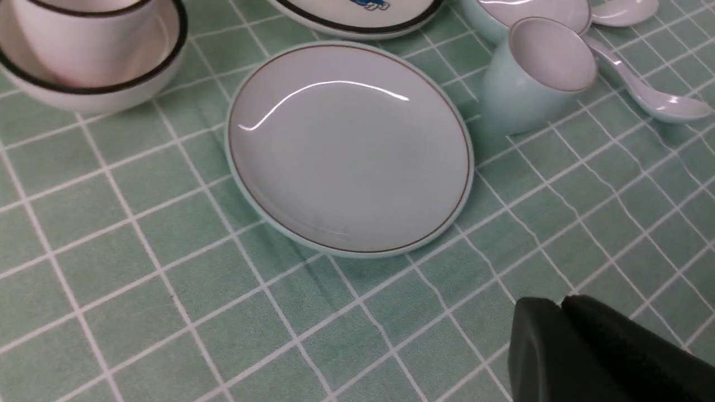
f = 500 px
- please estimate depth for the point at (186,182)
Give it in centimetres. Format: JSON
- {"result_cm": 33.4}
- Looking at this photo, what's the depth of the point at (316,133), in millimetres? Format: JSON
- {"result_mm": 370}
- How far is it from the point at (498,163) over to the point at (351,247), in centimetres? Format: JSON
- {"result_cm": 15.7}
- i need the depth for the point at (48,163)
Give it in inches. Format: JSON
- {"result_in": 12.5}
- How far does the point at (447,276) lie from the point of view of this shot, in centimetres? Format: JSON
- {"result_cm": 34.9}
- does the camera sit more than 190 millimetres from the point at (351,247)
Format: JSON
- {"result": true}
